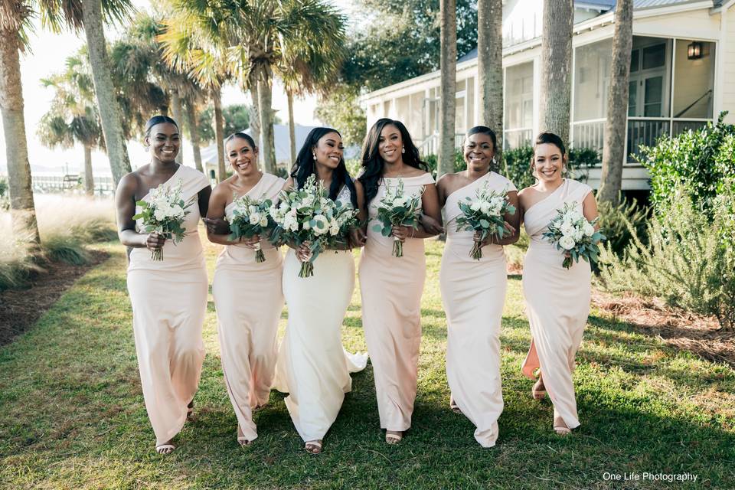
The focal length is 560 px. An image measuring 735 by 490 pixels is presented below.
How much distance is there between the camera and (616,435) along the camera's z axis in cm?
426

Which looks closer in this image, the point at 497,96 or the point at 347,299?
the point at 347,299

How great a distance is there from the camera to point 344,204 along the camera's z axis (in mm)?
4188

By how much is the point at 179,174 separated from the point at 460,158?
44.6ft

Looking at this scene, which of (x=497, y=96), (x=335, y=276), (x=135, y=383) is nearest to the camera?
(x=335, y=276)

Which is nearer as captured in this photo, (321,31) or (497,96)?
(497,96)

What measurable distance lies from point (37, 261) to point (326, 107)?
27.2 m

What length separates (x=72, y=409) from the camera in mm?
5066

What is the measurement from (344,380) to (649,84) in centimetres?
1532

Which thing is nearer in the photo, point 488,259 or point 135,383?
point 488,259

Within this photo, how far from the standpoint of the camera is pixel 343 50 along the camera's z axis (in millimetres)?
15977

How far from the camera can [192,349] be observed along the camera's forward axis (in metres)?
4.53

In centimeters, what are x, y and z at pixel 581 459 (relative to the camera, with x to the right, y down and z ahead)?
(150, 151, 391)

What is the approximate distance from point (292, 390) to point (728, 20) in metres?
15.3

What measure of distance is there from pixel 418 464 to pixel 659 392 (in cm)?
257

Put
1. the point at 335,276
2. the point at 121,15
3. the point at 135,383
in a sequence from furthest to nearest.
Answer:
1. the point at 121,15
2. the point at 135,383
3. the point at 335,276

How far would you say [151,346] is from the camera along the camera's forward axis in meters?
4.31

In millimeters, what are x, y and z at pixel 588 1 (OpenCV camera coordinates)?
(7411, -8182, 18656)

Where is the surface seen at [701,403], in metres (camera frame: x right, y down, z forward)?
(2.89, 1.37, 4.81)

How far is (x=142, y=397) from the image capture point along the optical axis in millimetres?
5355

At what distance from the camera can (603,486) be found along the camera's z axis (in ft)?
11.7

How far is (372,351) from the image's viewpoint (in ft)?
14.9

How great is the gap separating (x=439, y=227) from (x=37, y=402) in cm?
412
